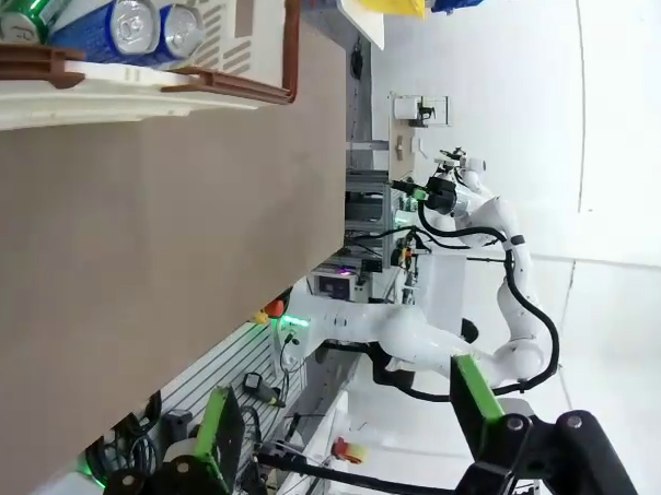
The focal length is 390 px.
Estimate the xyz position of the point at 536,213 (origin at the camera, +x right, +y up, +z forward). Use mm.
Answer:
(2200, 389, 3833)

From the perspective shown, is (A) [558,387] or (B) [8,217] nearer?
(B) [8,217]

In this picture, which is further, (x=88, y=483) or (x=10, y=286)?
(x=88, y=483)

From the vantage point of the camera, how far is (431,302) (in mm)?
2806

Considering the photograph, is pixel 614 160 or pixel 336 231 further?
pixel 614 160

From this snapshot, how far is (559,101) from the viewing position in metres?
3.476

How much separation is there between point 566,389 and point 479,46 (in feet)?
12.487

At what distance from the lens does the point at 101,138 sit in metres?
0.361

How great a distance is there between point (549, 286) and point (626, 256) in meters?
0.993

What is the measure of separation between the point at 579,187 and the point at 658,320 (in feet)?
6.375

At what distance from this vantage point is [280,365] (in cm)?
111.5

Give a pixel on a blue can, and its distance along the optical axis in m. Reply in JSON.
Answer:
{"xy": [88, 31], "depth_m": 0.229}

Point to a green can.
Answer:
[31, 2]

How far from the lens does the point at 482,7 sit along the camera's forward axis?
11.452ft

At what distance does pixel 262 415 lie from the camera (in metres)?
1.042

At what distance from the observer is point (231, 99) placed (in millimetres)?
281

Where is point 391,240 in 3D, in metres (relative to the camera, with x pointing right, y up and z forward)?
(0.424, 0.048, 2.733)

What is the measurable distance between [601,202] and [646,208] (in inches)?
22.93

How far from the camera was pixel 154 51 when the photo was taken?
0.269 metres
